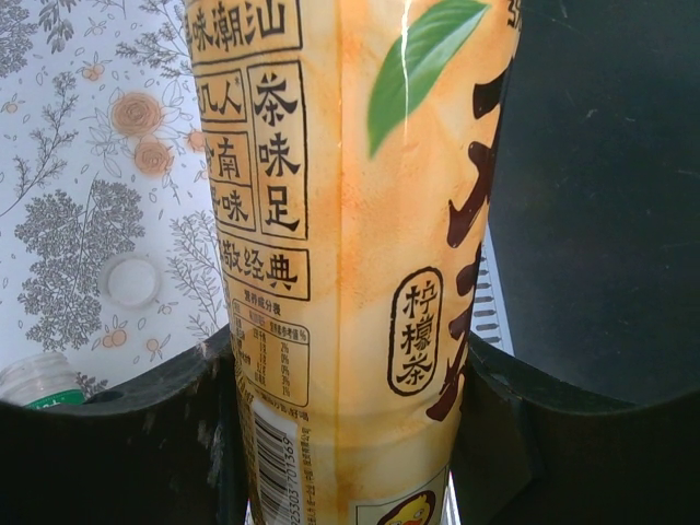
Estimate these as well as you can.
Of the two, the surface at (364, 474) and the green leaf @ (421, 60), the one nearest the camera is the green leaf @ (421, 60).
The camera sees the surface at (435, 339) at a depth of 3in.
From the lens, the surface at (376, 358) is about 3in away.
